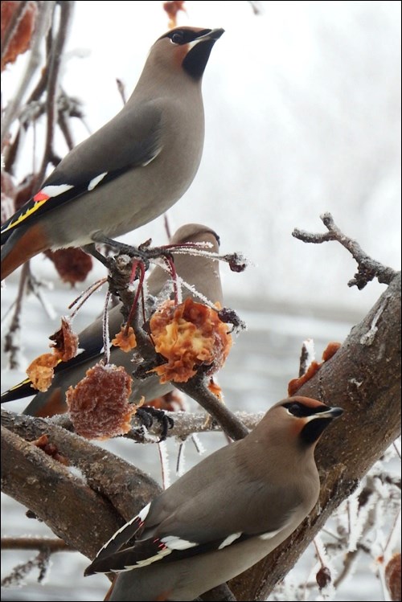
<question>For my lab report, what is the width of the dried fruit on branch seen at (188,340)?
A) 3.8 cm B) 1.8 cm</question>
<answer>A)</answer>
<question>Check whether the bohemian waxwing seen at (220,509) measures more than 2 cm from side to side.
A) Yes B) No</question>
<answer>A)</answer>
